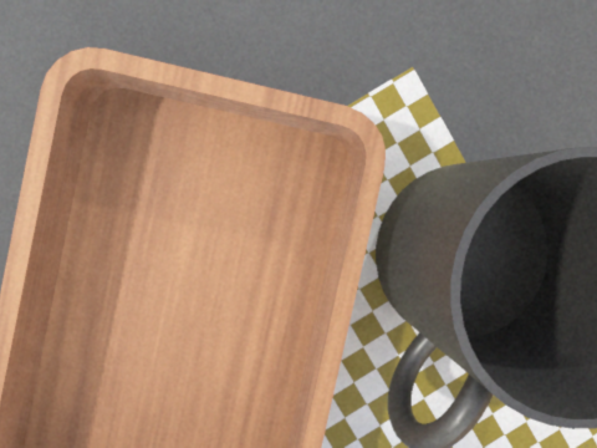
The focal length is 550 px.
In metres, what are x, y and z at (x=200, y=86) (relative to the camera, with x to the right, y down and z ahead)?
(-0.038, -0.054, 0.213)

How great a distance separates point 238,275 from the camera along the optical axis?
25.8 centimetres

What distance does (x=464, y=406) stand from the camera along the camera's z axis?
183 millimetres

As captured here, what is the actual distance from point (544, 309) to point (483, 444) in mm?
77

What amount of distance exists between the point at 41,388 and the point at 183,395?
0.065 metres

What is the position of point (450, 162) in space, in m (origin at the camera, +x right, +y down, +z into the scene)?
(0.074, -0.030, 0.266)

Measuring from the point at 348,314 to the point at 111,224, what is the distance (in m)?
0.116

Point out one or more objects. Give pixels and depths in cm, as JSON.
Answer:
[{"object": "tray", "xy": [178, 261], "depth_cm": 25.5}, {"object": "mug", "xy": [541, 288], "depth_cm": 26.8}]

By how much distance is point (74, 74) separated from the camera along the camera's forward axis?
0.686 ft

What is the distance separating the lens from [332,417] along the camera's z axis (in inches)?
10.58

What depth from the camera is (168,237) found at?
25.4 cm

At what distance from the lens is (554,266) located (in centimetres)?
26.3

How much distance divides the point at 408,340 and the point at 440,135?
0.332 ft

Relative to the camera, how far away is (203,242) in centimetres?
25.6

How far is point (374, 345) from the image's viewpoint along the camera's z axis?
10.57 inches
